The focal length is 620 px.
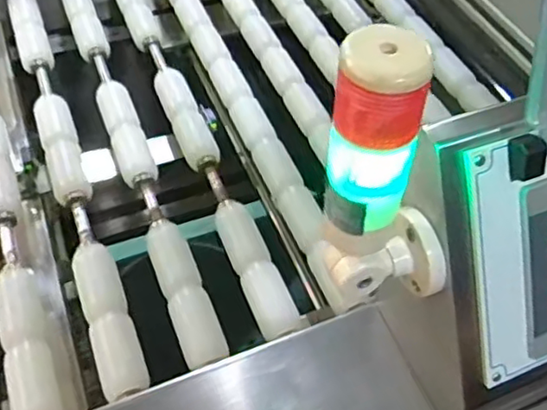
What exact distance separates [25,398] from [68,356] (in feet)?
0.36

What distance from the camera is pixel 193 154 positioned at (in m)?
0.82

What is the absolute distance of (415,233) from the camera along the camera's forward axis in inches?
17.47

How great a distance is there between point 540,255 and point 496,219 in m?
0.05

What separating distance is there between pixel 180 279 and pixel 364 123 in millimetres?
418

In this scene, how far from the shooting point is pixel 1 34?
1069mm

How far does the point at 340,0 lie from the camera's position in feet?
1.36

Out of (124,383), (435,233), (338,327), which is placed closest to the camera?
(435,233)

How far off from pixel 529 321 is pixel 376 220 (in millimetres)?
174

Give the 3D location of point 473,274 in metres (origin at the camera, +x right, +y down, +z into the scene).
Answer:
(0.147, 0.051, 0.445)

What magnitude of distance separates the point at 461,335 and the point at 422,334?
2.35 inches

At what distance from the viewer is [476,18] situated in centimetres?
94.0

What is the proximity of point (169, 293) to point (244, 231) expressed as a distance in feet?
0.36

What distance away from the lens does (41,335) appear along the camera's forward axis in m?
0.67

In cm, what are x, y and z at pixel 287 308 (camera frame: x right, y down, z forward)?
(1.7, 11.1, 67.3)

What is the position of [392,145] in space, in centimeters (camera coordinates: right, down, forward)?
(6.7, -3.3, 34.0)

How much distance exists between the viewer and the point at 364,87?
1.003ft

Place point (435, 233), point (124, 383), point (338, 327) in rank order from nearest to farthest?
1. point (435, 233)
2. point (124, 383)
3. point (338, 327)

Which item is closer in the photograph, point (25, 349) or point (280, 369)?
point (25, 349)

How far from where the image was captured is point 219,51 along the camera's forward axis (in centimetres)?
95.5

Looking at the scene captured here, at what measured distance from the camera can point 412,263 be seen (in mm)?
451

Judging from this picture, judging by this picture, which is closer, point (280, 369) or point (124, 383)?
point (124, 383)

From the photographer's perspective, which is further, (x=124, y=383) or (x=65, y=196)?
(x=65, y=196)
